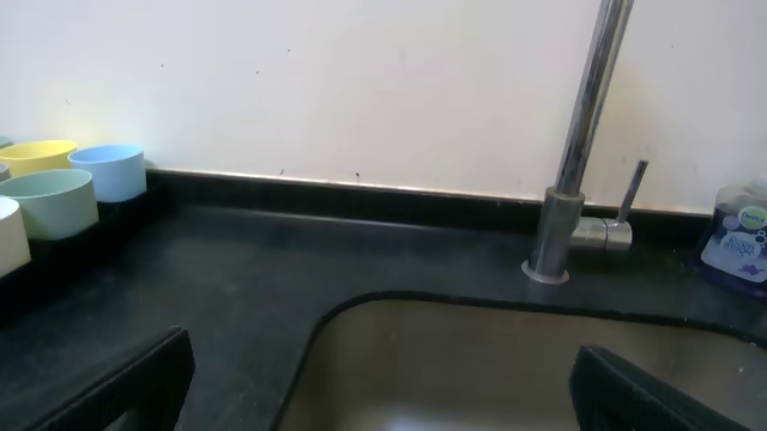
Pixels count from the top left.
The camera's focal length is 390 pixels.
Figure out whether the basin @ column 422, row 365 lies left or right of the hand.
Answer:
right
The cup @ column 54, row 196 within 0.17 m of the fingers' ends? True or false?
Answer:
False.
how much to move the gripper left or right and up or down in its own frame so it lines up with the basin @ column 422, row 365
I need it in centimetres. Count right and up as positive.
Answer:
[3.2, -19.6]
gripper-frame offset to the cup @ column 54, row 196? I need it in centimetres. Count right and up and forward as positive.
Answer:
[-30.4, -7.4, 24.7]
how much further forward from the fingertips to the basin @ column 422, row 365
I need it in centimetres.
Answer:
16.9
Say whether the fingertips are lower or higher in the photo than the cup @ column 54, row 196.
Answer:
Lower.
